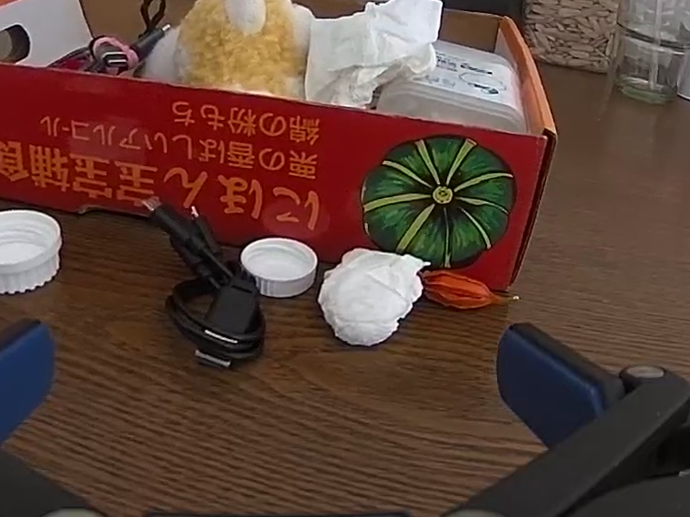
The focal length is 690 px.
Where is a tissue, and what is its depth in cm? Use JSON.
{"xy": [370, 291], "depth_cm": 24.0}
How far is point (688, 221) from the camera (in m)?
0.34
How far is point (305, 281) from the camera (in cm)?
26.5
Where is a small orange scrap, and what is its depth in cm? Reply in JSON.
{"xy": [447, 287], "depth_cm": 26.0}
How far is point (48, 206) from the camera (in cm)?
31.2
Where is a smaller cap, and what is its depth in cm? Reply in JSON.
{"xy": [283, 266], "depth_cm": 26.9}
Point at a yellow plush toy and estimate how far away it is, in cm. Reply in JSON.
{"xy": [242, 38], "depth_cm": 29.4}
